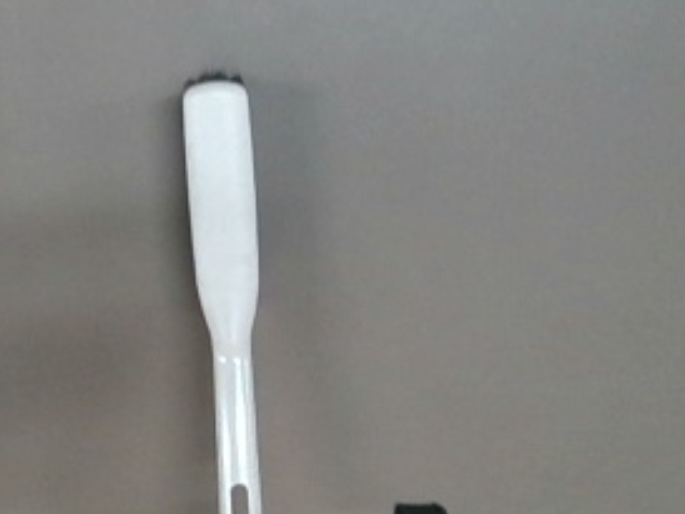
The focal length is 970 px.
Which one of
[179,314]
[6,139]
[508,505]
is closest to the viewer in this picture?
[6,139]

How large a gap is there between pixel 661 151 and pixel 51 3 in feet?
1.276

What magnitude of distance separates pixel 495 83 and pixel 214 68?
173 millimetres

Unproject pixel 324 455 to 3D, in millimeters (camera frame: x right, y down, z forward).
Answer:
(-14, 128, 655)

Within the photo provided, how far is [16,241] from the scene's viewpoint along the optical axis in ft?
1.966

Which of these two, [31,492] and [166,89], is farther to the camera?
[31,492]

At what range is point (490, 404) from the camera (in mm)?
661

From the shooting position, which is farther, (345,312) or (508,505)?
(508,505)

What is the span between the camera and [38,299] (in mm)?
609

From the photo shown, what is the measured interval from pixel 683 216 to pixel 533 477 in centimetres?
19.2

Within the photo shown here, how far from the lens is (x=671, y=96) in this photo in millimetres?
632

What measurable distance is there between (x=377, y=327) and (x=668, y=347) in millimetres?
185

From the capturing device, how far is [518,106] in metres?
0.621

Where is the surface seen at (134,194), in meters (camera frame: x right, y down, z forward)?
(-0.132, -0.039, 0.603)

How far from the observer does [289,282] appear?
0.627 m

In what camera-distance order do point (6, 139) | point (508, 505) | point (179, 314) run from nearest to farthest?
point (6, 139) → point (179, 314) → point (508, 505)

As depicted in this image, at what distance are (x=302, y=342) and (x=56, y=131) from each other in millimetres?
207

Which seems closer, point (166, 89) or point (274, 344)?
point (166, 89)

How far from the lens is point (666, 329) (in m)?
0.664

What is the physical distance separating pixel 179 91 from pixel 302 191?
0.327 ft

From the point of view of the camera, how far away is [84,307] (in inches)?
24.18

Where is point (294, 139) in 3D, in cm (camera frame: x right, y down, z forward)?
(-3.1, -7.4, 60.8)

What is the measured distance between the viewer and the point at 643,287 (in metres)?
0.656
